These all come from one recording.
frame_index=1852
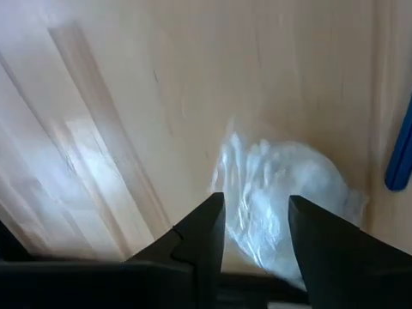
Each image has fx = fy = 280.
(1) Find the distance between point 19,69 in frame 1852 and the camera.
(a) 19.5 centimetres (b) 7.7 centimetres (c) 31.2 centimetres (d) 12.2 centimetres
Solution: a
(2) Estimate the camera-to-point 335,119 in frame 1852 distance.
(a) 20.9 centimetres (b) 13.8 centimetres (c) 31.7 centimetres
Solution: b
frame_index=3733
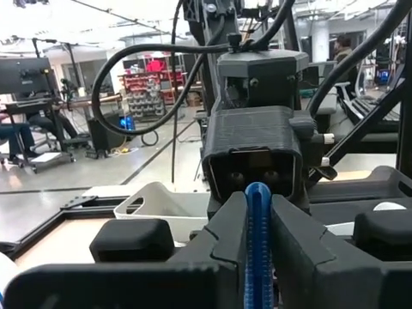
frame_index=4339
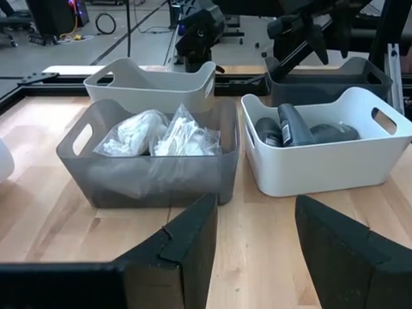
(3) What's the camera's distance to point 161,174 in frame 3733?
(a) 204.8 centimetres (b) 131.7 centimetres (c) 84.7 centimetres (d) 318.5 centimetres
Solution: d
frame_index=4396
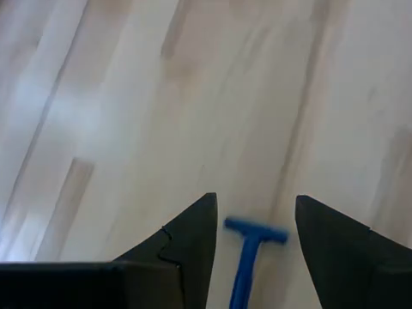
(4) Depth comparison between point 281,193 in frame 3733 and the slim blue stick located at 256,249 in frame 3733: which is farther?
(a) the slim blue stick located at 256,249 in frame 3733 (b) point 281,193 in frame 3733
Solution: b
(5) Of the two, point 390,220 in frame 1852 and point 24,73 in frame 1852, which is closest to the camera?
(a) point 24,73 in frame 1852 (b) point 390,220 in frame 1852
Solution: b
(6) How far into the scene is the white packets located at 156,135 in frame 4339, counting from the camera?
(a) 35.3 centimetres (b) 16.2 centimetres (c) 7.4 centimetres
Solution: a
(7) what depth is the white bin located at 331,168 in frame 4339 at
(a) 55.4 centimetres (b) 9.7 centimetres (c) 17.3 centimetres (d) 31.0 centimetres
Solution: d
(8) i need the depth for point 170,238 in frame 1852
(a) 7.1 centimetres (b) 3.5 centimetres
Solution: a
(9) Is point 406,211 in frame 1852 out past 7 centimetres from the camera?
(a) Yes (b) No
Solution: a
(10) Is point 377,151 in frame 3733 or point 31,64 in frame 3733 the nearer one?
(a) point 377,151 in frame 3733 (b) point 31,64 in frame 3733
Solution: a
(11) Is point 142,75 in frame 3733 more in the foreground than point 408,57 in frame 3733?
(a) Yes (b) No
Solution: b
